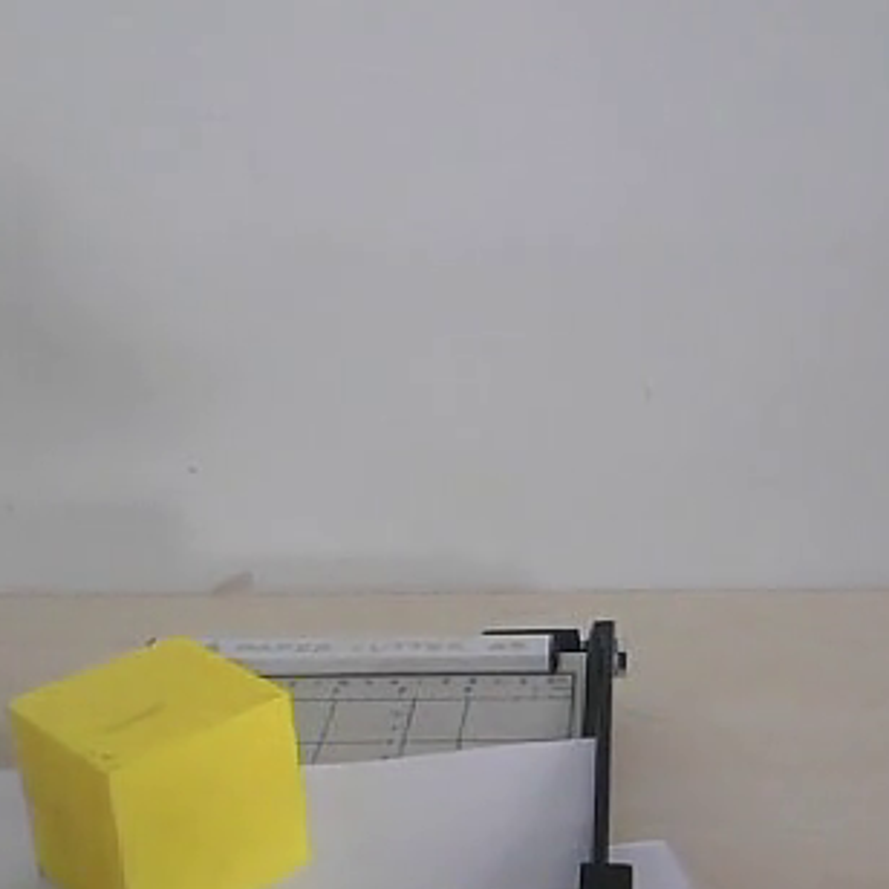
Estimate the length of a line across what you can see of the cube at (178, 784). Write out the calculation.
Actual size ≈ 8.9 cm
Edge pixels: (31, 842), (295, 739)
Apparent size = √((295 - 31)² + (842 - 739)²) = 283 px
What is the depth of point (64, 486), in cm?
69.7
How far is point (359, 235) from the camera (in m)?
0.62
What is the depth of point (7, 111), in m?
0.61
